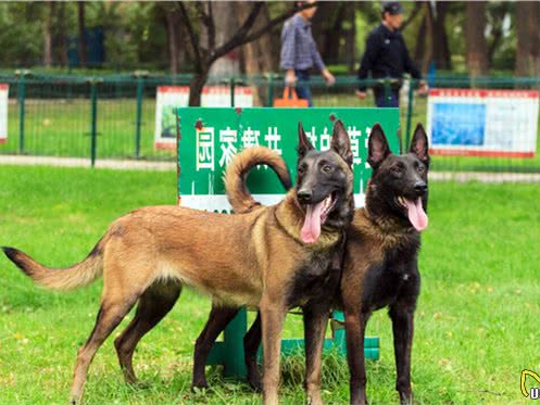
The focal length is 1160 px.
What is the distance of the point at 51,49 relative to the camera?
187ft

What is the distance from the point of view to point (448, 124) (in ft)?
58.6

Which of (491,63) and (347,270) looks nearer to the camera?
(347,270)

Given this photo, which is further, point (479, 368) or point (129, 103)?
point (129, 103)

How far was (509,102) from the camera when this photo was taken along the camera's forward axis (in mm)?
17599

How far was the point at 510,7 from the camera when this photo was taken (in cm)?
5765

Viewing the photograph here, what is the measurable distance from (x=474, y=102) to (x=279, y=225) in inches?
470

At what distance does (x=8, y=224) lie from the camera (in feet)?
46.5

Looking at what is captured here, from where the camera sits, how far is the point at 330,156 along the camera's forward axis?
20.2 feet

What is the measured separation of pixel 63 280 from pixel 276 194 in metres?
1.41

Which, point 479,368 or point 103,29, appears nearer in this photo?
point 479,368

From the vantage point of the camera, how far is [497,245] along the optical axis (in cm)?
1278

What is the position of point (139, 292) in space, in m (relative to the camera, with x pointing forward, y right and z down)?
(6.52, -0.73, 0.51)

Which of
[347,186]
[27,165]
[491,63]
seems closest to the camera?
[347,186]

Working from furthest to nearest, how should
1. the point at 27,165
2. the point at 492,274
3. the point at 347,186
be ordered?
the point at 27,165 → the point at 492,274 → the point at 347,186

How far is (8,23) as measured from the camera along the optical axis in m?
50.4

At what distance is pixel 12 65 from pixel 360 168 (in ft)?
150

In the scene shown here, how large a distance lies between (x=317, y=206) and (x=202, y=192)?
4.25 feet

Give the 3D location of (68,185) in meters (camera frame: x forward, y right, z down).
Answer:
(16.57, -2.87, -0.25)

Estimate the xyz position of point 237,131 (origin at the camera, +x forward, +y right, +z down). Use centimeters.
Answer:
(723, -20, -44)

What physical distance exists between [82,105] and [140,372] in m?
13.9

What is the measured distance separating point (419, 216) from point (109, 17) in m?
52.3

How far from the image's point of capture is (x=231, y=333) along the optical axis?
729 cm
